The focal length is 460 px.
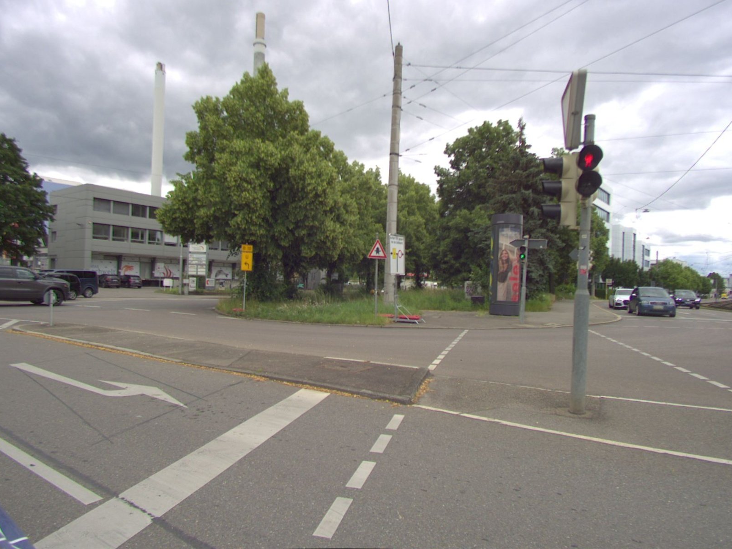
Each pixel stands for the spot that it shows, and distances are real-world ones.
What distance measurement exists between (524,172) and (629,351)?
20880 mm

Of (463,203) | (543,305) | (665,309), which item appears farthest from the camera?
(463,203)

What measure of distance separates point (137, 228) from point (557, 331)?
2307 inches

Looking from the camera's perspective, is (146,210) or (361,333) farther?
(146,210)

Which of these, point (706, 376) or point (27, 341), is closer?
point (706, 376)

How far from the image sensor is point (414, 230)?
49.8 m

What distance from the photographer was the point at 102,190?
56.8m

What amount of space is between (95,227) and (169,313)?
43341mm

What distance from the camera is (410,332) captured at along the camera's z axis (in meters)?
16.3

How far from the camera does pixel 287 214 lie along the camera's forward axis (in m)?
24.5

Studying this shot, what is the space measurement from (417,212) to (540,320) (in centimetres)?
3718

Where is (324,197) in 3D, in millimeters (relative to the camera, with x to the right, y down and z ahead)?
(-2132, -3786, 22977)

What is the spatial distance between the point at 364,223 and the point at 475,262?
36.0 ft

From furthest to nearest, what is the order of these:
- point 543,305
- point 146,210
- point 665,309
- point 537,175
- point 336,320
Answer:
point 146,210 > point 537,175 > point 543,305 > point 665,309 > point 336,320

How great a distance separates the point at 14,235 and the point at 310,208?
24906 mm

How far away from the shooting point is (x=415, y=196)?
59.1 m

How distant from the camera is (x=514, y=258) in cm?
2215

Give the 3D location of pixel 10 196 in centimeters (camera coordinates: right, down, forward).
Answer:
(-2554, -546, 3150)

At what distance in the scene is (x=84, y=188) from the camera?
55.4m

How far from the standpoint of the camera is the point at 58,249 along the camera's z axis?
5930cm

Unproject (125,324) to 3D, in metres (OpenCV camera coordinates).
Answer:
(-8.93, 1.80, 16.50)

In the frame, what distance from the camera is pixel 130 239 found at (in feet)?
197

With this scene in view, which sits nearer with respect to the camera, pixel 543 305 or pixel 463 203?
pixel 543 305
